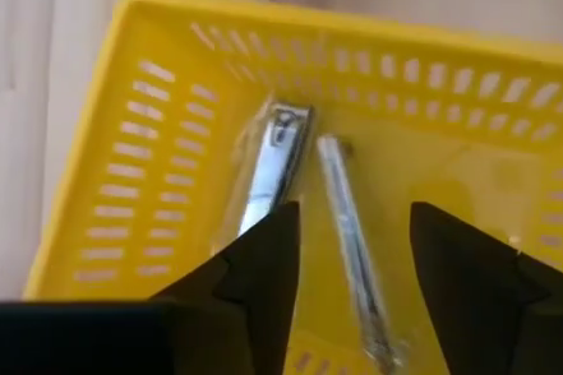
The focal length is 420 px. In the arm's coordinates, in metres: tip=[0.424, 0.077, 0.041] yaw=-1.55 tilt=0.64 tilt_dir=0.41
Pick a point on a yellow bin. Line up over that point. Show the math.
Yellow bin: pixel (111, 154)
Where the gripper would land: (380, 231)
Gap right in the picture ≈ -0.077 m
Gap up in the picture ≈ 0.023 m
Picture right, in the arm's axes = (cos(yaw), sin(yaw)) = (cos(-1.55), sin(-1.55)) = (0.021, -1.000)
Picture up, in the arm's axes = (-sin(yaw), cos(yaw)) = (1.000, 0.021)
Move = gap right × picture right + gap up × picture up = -0.077 × (0.021, -1.000) + 0.023 × (1.000, 0.021) = (0.021, 0.077) m
Target = tip + move = (0.424, 0.077) + (0.021, 0.077) = (0.445, 0.154) m
Length of the move = √(0.021² + 0.077²) = 0.080 m
Already lined up (within 0.02 m)? 0.080 ≥ 0.02, so no
